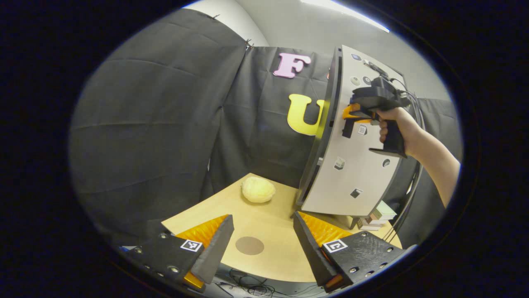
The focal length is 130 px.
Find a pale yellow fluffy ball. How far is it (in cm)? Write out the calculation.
Pixel: (258, 189)
Edges: (241, 189), (275, 189)
Span in the image = 275 - 241 = 34 px
Actual span: about 18.9 cm
Distance = focal length * actual span / span in the image = 130 * 18.9 / 34 = 72.3 cm
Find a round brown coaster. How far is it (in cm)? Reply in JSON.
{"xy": [249, 245], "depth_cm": 37.5}
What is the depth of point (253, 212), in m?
0.592
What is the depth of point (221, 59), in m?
0.776
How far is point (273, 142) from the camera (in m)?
0.988
